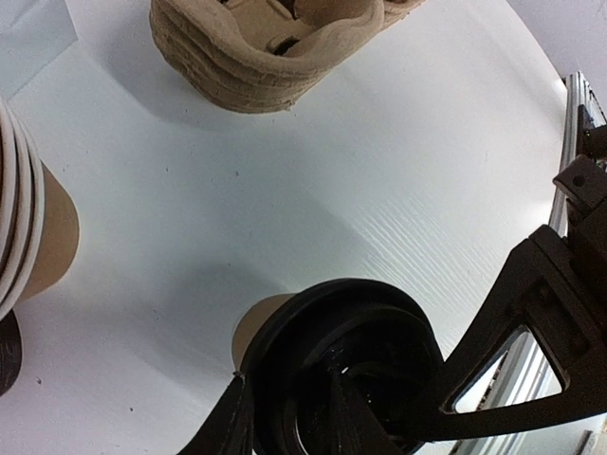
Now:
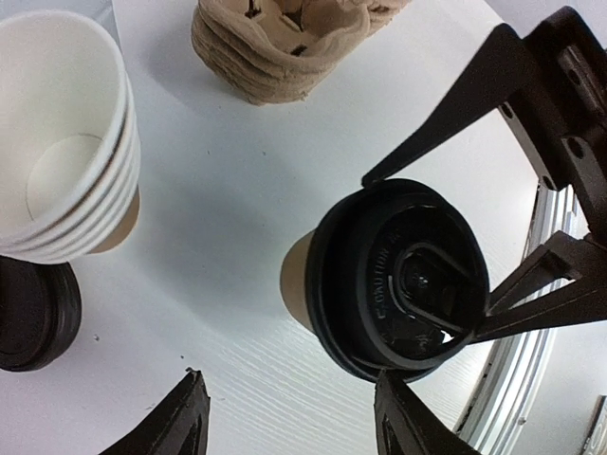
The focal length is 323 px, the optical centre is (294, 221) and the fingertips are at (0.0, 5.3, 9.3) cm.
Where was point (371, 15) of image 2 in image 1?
[386, 6]
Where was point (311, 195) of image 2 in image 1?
[291, 228]
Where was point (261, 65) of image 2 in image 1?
[227, 66]
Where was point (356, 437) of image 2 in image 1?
out of view
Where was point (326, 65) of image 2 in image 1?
[319, 70]
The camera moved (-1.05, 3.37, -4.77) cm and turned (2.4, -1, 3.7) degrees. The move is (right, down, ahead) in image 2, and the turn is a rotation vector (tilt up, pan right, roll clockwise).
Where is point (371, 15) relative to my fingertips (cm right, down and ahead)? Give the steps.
Match in image 1: (386, 6)
Lens distortion: too large to triangulate
Depth ~ 22.2 cm
Right of the camera ~ 6.3 cm
Down from the camera ~ -16.9 cm
From the fingertips = (right, down, depth) - fingertips = (6.3, -16.9, 22.2) - (0.0, 5.3, 9.3) = (6.3, -22.2, 12.9) cm
Is that point where the fingertips would close? no
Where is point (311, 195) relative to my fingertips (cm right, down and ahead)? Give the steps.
Match in image 1: (291, 228)
Lens distortion: small
With the camera's turn undone = (291, 228) rotated by (-2.4, 1, -3.7) degrees = (298, 242)
Shift in y = 242 - 195 = 47 px
Pixels from centre = 242 - 221 = 21 px
Depth = (focal length * move down - pixels from centre * move ahead) / shift = (323 * 3.37 - 21 * (-4.77)) / 47 = (1088.51 - (-100.17)) / 47 = 1188.68 / 47 = 25.3 cm
Right of the camera = (x - centre x) * depth / focal length = (311 - 294) * 25.3 / 323 = 1.3 cm
Down from the camera = (y - centre y) * depth / focal length = (195 - 221) * 25.3 / 323 = -2.0 cm
From the fingertips = (right, down, depth) - fingertips = (1.3, -2.0, 25.3) - (0.0, 5.3, 9.3) = (1.3, -7.3, 16.0) cm
Is that point where the fingertips would close? no
